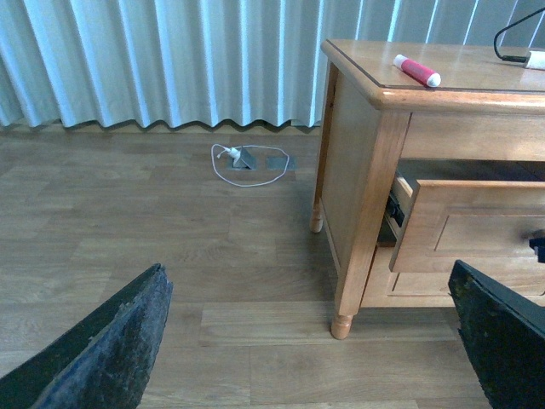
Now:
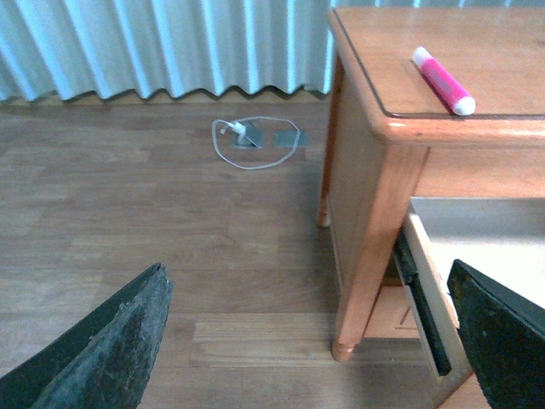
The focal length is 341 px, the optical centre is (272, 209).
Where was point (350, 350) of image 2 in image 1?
[348, 325]
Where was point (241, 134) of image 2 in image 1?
[236, 158]
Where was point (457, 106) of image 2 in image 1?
[429, 79]
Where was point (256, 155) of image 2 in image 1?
[251, 175]
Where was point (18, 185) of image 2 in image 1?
[23, 197]
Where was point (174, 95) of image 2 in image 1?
[173, 125]
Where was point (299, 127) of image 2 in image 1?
[288, 154]
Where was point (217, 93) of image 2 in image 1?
[213, 124]
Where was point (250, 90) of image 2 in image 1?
[243, 123]
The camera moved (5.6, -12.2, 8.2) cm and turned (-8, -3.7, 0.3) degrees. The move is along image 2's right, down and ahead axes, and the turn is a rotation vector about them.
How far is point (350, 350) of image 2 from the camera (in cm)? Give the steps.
Same point in image 1: (348, 325)
Lens distortion: small
Corrected for the turn = (348, 325) rotated by (8, 3.7, -0.3) degrees = (369, 275)
Parallax in y = 275 - 350 = -75 px
Pixels from centre = 275 - 209 = 66 px
Depth = (focal length * move down - pixels from centre * move ahead) / parallax = (341 * (-12.2) - 66 * 8.2) / (-75) = (-4160.2 - 541.2) / (-75) = -4701.4 / (-75) = 62.7 cm
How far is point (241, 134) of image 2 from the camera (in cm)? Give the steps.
Same point in image 1: (236, 158)
Lens distortion: small
Corrected for the turn = (236, 158) rotated by (8, 3.7, -0.3) degrees = (257, 108)
Parallax in y = 108 - 134 = -26 px
Pixels from centre = 108 - 209 = -101 px
Depth = (focal length * move down - pixels from centre * move ahead) / parallax = (341 * (-12.2) - (-101) * 8.2) / (-26) = (-4160.2 - (-828.2)) / (-26) = -3332 / (-26) = 128.2 cm
